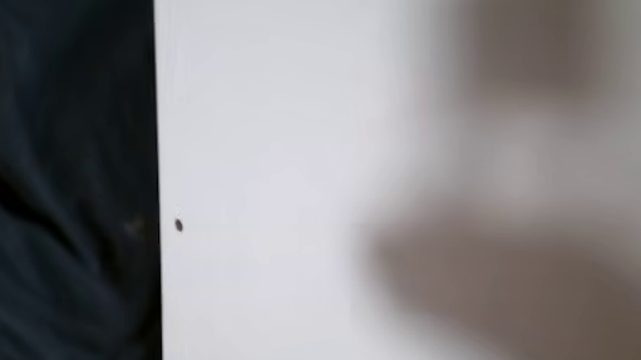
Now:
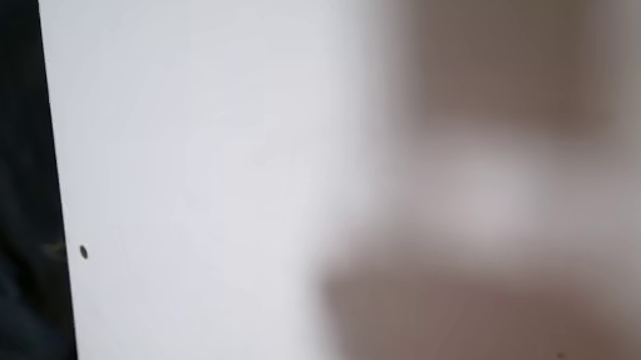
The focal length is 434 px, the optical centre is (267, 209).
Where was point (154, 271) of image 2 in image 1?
[253, 241]
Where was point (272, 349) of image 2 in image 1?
[375, 312]
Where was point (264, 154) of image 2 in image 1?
[383, 127]
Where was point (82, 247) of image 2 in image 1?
[177, 221]
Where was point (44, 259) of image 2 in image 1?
[123, 236]
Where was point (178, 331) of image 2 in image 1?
[274, 298]
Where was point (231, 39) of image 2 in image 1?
[358, 19]
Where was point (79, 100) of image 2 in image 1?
[188, 82]
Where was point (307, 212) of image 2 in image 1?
[426, 181]
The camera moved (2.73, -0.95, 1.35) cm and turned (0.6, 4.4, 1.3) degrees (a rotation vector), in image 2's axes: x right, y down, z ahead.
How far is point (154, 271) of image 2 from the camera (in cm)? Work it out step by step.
Match in image 1: (253, 241)
Lens distortion: small
Without the rotation = (253, 241) rotated by (-0.6, -4.4, -1.3) degrees = (220, 246)
Disparity in x = 220 - 154 = 66 px
Pixels from centre = 220 - 267 = -47 px
Depth = (focal length * move right - pixels from centre * move ahead) / disparity = (434 * 2.73 - (-47) * 1.35) / 66 = (1184.82 - (-63.45)) / 66 = 1248.27 / 66 = 18.9 cm
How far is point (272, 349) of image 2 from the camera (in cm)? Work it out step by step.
Match in image 1: (375, 312)
Lens distortion: small
Without the rotation = (375, 312) rotated by (-0.6, -4.4, -1.3) degrees = (343, 313)
Disparity in x = 343 - 272 = 71 px
Pixels from centre = 343 - 267 = 76 px
Depth = (focal length * move right - pixels from centre * move ahead) / disparity = (434 * 2.73 - 76 * 1.35) / 71 = (1184.82 - 102.6) / 71 = 1082.22 / 71 = 15.2 cm
